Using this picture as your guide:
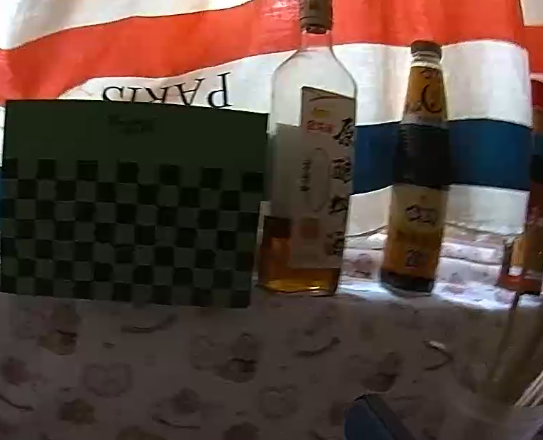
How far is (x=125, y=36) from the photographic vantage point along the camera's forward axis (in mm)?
341

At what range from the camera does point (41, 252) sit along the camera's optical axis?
0.832 feet

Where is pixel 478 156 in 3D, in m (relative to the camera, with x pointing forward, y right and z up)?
(0.389, 0.204, 0.065)

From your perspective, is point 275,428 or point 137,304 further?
point 275,428

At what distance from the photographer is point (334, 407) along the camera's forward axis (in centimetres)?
34.2

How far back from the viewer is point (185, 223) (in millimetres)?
277

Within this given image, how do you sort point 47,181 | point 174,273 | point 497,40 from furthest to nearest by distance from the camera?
1. point 497,40
2. point 174,273
3. point 47,181

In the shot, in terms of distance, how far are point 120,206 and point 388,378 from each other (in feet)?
0.866

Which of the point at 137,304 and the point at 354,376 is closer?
the point at 137,304

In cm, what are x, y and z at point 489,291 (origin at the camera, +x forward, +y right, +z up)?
(45.6, 25.7, -7.2)

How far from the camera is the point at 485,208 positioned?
386 mm

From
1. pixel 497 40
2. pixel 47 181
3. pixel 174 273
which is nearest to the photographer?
pixel 47 181

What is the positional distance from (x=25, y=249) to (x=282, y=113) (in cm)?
21.5

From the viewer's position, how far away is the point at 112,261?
26.7 cm

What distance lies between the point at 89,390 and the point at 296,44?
13.06 inches

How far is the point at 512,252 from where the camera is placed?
46.6cm

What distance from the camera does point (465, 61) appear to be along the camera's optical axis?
1.271ft

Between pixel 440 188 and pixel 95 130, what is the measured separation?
30.9cm

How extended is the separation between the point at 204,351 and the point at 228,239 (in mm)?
87

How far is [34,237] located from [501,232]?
40.0cm

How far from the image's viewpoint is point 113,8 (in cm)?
31.8

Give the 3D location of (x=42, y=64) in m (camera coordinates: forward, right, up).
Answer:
(0.318, -0.185, 0.139)

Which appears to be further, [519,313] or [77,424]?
[519,313]
